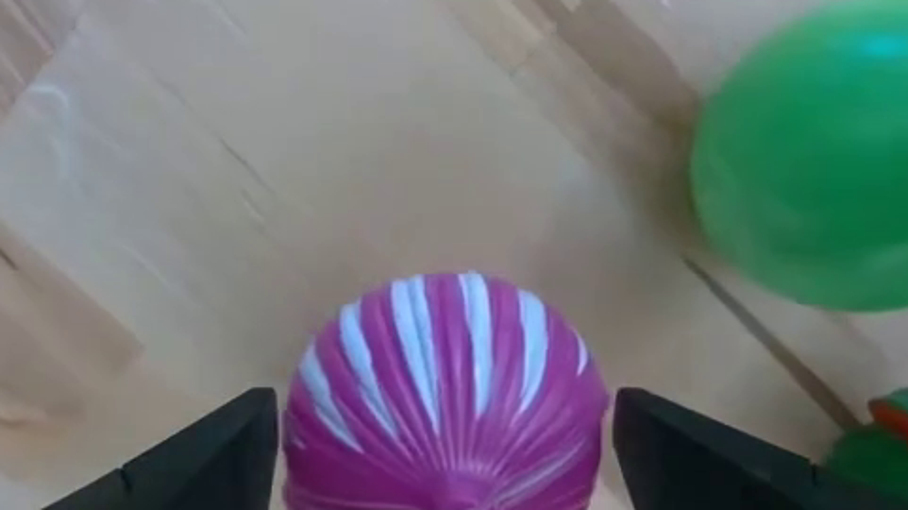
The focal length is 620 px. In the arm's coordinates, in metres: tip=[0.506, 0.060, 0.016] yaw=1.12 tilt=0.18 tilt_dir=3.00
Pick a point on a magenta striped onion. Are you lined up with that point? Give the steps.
Magenta striped onion: at (448, 405)
Spot straight below the gripper: (465, 418)
Gap right in the image ≈ -0.003 m
Gap up in the image ≈ 0.009 m
Image right, in the arm's axes = (cos(yaw), sin(yaw)) = (cos(1.12), sin(1.12)) = (0.436, 0.900)
Image up, in the arm's axes = (-sin(yaw), cos(yaw)) = (-0.900, 0.436)
Move = gap right · image right + gap up · image up = -0.003 · (0.436, 0.900) + 0.009 · (-0.900, 0.436) = (-0.009, 0.001) m
New position = tip + move = (0.506, 0.060) + (-0.009, 0.001) = (0.497, 0.061) m
Length of the move = √((-0.009)² + 0.001²) = 0.009 m
Lined up (within 0.02 m)? 0.009 < 0.02, so yes
